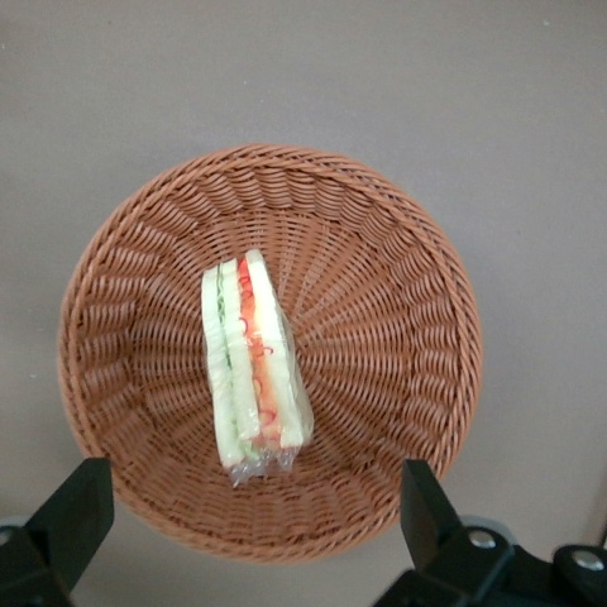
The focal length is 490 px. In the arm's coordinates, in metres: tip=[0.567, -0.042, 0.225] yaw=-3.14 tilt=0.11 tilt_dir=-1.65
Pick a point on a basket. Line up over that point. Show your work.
Basket: pixel (373, 287)
Where the gripper would land: (272, 389)
Gap right in the image ≈ 0.074 m
Gap up in the image ≈ 0.057 m
Image right, in the arm's axes = (cos(yaw), sin(yaw)) = (cos(-3.14), sin(-3.14)) = (-1.000, -0.002)
Image up, in the arm's axes = (-sin(yaw), cos(yaw)) = (0.002, -1.000)
Move = gap right · image right + gap up · image up = 0.074 · (-1.000, -0.002) + 0.057 · (0.002, -1.000) = (-0.074, -0.057) m
Target = tip + move = (0.567, -0.042) + (-0.074, -0.057) = (0.493, -0.099) m
Length of the move = √((-0.074)² + (-0.057)²) = 0.093 m
Lined up to begin with (within 0.02 m)? 0.093 ≥ 0.02, so no
